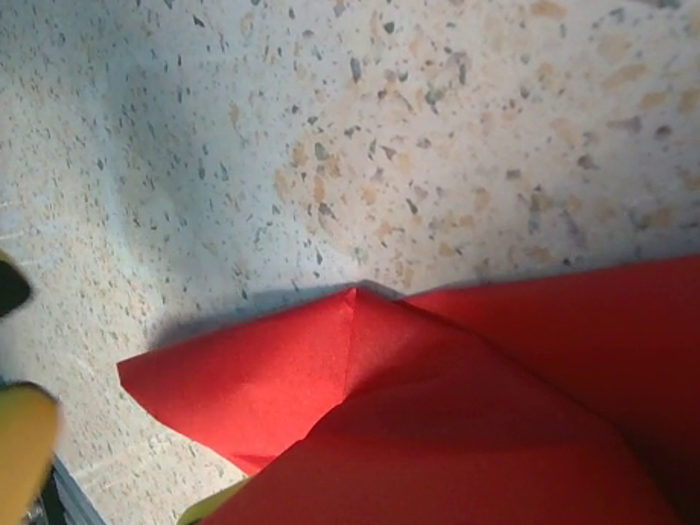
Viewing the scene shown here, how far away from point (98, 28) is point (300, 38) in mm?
85

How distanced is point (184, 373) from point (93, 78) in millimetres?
84

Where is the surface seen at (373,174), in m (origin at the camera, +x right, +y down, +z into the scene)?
(0.004, -0.013, 0.086)

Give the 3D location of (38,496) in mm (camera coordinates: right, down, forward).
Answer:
(-195, 147, 399)

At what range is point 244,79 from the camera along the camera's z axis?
10.6cm

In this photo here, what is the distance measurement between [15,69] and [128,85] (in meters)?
0.100

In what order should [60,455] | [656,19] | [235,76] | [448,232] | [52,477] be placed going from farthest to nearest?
[52,477]
[60,455]
[235,76]
[448,232]
[656,19]

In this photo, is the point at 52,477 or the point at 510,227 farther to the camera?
the point at 52,477

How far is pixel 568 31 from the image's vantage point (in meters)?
0.058

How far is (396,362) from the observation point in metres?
0.087

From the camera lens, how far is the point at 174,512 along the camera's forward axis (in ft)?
0.696

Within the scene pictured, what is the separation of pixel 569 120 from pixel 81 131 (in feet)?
0.524

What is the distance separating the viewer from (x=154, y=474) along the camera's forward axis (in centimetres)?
21.8

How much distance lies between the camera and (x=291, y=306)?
4.51 inches

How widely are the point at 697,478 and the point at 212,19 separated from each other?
10.3 cm

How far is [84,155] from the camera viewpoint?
185 mm

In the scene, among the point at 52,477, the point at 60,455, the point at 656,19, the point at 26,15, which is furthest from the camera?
the point at 52,477

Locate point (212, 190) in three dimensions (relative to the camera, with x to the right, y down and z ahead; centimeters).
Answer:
(-2.9, -1.5, 12.7)

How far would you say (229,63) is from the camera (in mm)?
108

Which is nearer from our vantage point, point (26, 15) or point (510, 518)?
point (510, 518)

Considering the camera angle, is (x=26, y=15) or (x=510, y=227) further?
(x=26, y=15)

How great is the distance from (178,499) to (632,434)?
17.6 centimetres

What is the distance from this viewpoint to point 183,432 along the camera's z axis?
0.145 meters
